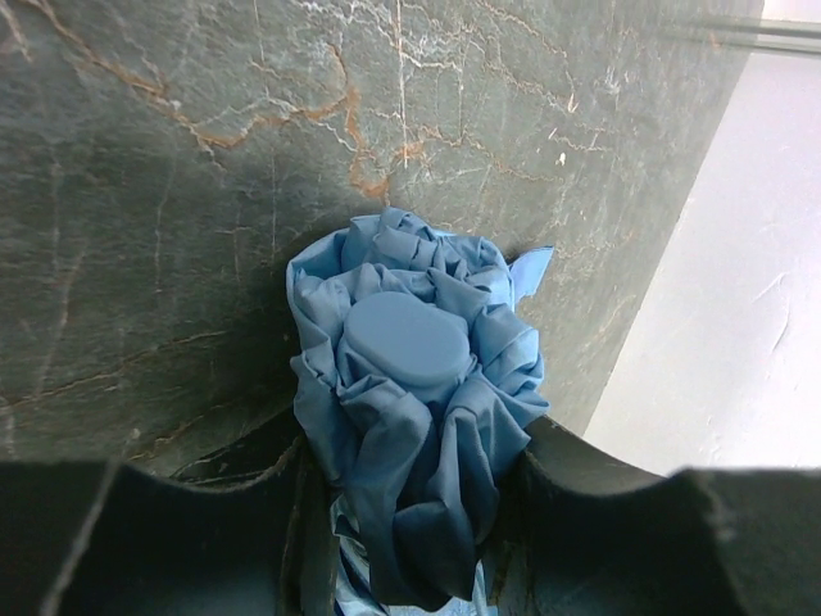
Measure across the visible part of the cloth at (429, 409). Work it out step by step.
Actual size ≈ 4.4 cm
Endpoints: (294, 408), (547, 410)
Size in pixels = √((547 − 294)² + (410 − 408)²) = 253 px
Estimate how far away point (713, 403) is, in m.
0.653
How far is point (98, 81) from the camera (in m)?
0.073
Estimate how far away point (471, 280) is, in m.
0.094
